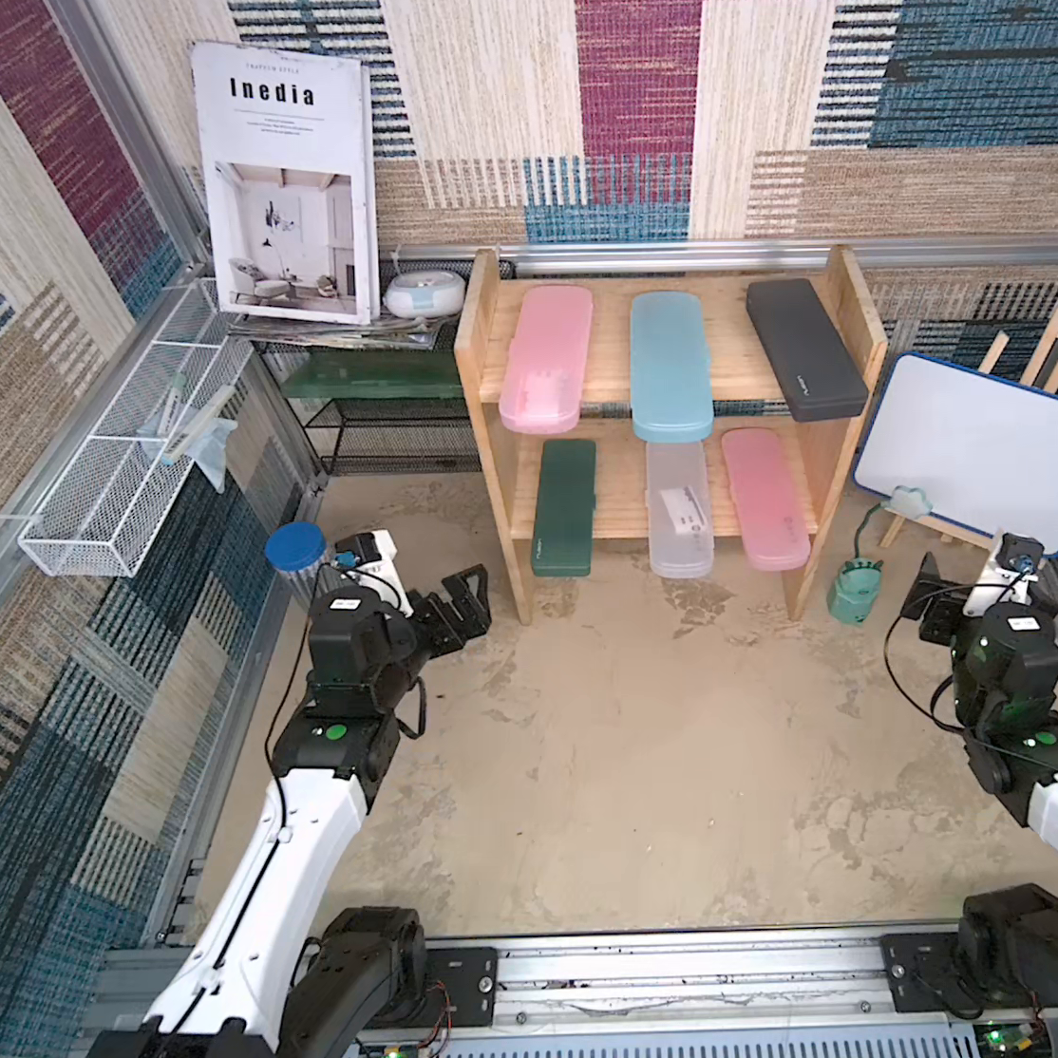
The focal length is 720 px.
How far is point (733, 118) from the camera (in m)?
0.842
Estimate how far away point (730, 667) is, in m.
1.005
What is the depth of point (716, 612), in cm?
105.0
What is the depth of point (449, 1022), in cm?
72.6
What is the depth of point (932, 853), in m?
0.832
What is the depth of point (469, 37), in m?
0.768
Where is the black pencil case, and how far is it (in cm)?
(818, 378), 66.8 cm
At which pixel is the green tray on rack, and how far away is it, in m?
(324, 372), 1.015 m
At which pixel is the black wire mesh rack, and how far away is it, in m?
(349, 436), 1.200 m
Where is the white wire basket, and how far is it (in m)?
(103, 515), 0.719 m
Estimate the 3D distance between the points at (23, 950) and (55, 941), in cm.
3.7
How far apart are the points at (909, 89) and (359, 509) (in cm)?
97.1
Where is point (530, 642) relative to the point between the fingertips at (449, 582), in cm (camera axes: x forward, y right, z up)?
21.0, 6.1, -9.9
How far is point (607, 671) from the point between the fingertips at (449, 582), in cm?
28.7
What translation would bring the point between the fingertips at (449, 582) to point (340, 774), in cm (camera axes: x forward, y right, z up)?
-26.4, -1.6, -12.5
